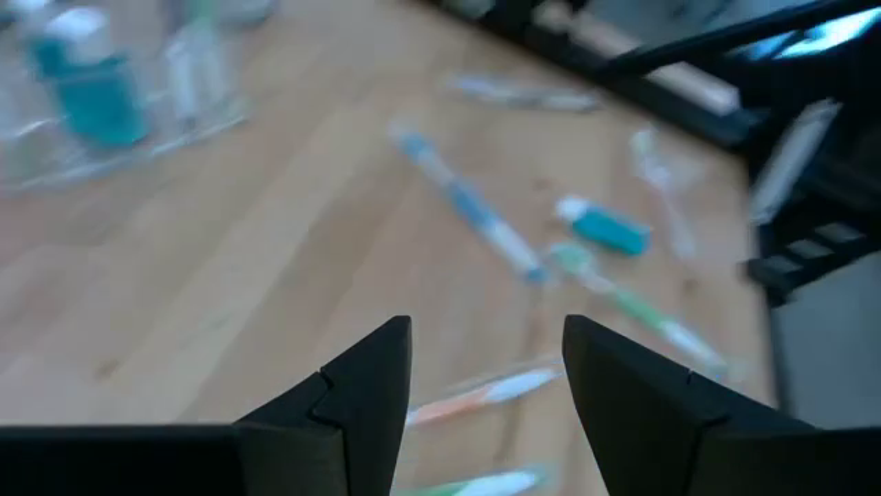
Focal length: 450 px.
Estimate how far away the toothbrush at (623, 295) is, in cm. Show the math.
Actual size ~ 18.2 cm
Opposite edges: (555, 246), (727, 372)
Size in pixels = sqrt((727 - 555)**2 + (372 - 246)**2) = 213 px
Depth = focal length * actual size / size in pixels = 450 * 18.2 / 213 = 38.5 cm
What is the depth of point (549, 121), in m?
0.503
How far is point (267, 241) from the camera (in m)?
0.324
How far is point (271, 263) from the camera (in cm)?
31.6
